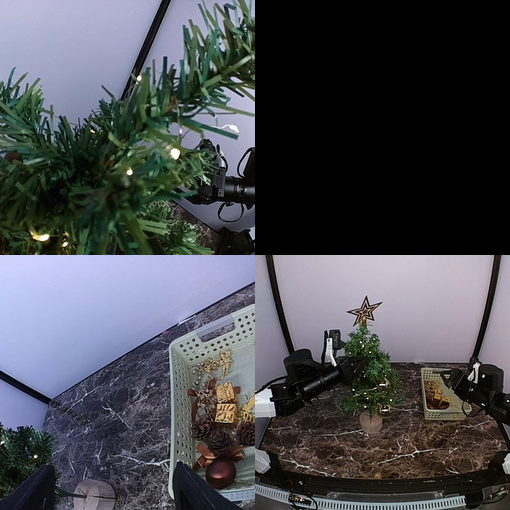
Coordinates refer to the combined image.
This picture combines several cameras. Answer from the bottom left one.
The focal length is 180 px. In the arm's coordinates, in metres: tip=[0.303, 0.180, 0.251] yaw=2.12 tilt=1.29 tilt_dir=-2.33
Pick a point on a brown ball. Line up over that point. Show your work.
Brown ball: pixel (220, 472)
Going straight down, the gripper lands at: (217, 490)
Error right in the image ≈ 0.019 m
Error up in the image ≈ 0.021 m
Image right, in the arm's axes = (cos(yaw), sin(yaw)) = (cos(2.12), sin(2.12)) = (-0.522, 0.853)
Image up, in the arm's axes = (-sin(yaw), cos(yaw)) = (-0.853, -0.522)
Move = error right * image right + error up * image up = 0.019 * (-0.522, 0.853) + 0.021 * (-0.853, -0.522) = (-0.028, 0.005) m
New position = tip + move = (0.303, 0.180) + (-0.028, 0.005) = (0.275, 0.185) m
Distance to move = sqrt((-0.028)^2 + 0.005^2) = 0.028 m
Lined up before moving (within 0.02 m)? 0.028 >= 0.02, so no
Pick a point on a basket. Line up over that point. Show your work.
Basket: pixel (178, 415)
Going straight down, the gripper lands at: (217, 490)
Error right in the image ≈ -0.019 m
Error up in the image ≈ 0.129 m
Image right, in the arm's axes = (cos(yaw), sin(yaw)) = (cos(2.12), sin(2.12)) = (-0.522, 0.853)
Image up, in the arm's axes = (-sin(yaw), cos(yaw)) = (-0.853, -0.522)
Move = error right * image right + error up * image up = -0.019 * (-0.522, 0.853) + 0.129 * (-0.853, -0.522) = (-0.100, -0.084) m
New position = tip + move = (0.303, 0.180) + (-0.100, -0.084) = (0.203, 0.096) m
Distance to move = sqrt((-0.100)^2 + (-0.084)^2) = 0.131 m
Lined up before moving (within 0.02 m)? 0.131 >= 0.02, so no
